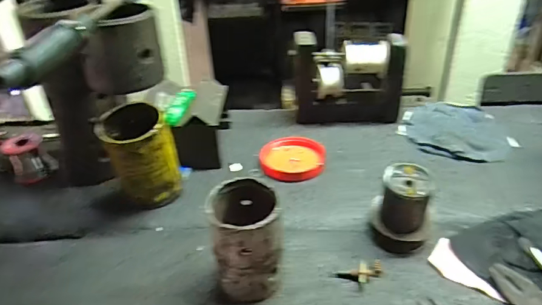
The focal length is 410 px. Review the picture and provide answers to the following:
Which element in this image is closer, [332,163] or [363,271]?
[363,271]

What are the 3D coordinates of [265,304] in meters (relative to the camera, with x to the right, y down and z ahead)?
(-0.006, 0.149, 0.406)

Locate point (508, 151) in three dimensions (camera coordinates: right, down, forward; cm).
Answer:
(34.7, -0.1, 60.2)

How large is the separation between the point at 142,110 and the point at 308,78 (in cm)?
26.7

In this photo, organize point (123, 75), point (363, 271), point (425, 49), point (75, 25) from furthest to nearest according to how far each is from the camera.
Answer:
point (425, 49) → point (123, 75) → point (363, 271) → point (75, 25)

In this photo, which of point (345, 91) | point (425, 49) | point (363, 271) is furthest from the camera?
point (425, 49)

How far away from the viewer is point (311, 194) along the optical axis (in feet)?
1.767

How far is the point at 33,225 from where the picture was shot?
0.514m

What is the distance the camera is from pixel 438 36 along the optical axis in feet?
3.548

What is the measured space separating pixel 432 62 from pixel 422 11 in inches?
5.41

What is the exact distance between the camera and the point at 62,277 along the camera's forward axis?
45.1 cm

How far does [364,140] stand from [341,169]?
89 millimetres

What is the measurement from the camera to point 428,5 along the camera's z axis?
106.2 cm

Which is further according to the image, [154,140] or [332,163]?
[332,163]

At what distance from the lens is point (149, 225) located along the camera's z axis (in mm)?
508

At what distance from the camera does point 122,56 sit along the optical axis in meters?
0.448

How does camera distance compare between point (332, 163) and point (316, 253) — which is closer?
point (316, 253)

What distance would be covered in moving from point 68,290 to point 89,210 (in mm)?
124

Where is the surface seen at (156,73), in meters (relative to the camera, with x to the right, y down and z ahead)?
(-0.131, -0.091, 0.475)

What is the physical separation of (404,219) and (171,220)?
0.909 ft

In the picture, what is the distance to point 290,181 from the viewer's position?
21.96 inches

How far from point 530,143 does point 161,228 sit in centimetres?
54.9

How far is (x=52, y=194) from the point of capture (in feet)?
1.865
